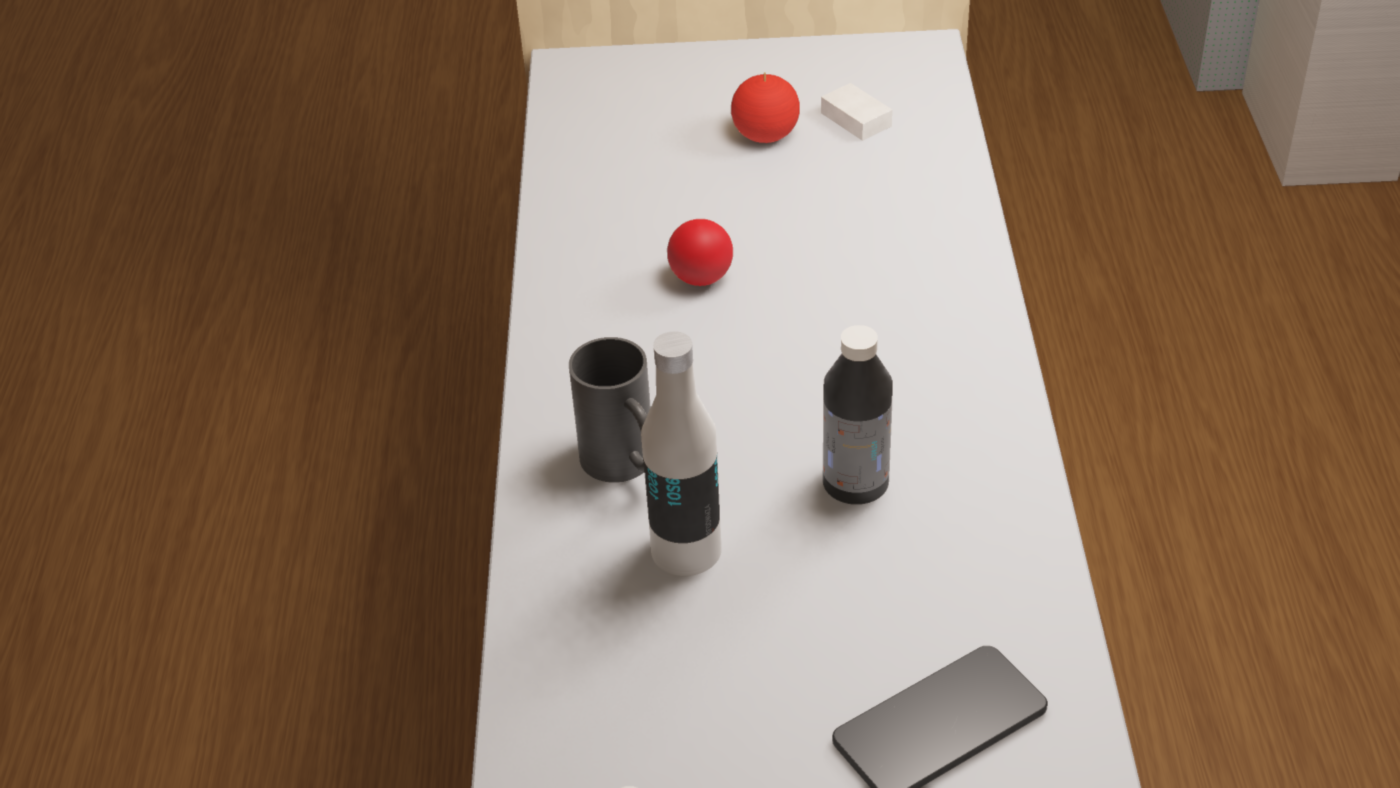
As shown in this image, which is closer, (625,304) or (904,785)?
(904,785)

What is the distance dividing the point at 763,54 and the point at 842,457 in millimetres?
726

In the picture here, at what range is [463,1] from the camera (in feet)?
12.13

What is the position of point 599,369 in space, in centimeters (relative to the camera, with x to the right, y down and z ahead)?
(-8.8, -2.2, 162.5)

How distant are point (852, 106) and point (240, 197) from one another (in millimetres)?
1564

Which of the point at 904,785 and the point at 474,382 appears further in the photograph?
the point at 474,382

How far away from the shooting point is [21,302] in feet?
9.99

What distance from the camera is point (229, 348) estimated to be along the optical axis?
2936mm

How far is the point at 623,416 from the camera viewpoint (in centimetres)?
158.1

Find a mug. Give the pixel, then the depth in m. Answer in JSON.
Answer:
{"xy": [610, 407], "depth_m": 1.571}

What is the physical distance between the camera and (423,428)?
109.49 inches

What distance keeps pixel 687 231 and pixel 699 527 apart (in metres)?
0.39

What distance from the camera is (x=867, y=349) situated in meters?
1.50

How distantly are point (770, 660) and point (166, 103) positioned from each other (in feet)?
7.80

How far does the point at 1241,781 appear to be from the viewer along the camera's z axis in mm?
2257

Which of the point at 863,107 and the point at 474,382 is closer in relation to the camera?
the point at 863,107

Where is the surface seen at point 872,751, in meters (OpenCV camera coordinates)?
(0.130, 0.270, 1.397)

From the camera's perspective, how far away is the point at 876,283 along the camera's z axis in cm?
182.1
